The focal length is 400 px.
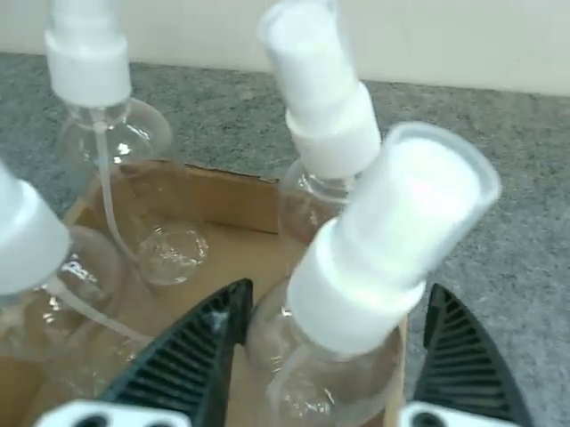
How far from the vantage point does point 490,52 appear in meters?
0.289

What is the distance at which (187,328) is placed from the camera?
0.096 meters

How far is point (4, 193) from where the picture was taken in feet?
0.275

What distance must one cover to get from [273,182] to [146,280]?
0.275 ft

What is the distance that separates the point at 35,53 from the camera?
0.338m

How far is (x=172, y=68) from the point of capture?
321 mm

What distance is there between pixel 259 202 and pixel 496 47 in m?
0.211

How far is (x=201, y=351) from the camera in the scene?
0.092 m

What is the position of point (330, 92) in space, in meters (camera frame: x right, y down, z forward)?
(0.008, -0.028, 0.092)

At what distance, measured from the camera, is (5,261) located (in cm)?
9.0

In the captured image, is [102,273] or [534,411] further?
[534,411]

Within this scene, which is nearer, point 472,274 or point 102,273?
point 102,273

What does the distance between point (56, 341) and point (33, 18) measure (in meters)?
0.313

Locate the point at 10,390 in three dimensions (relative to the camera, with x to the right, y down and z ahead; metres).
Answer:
(-0.115, 0.072, 0.161)

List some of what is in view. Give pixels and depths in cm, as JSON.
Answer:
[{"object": "standing bottle", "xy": [343, 294], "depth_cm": 7.4}]

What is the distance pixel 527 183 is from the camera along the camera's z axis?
0.811ft

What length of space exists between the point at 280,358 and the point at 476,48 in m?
0.279

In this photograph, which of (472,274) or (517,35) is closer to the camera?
(472,274)
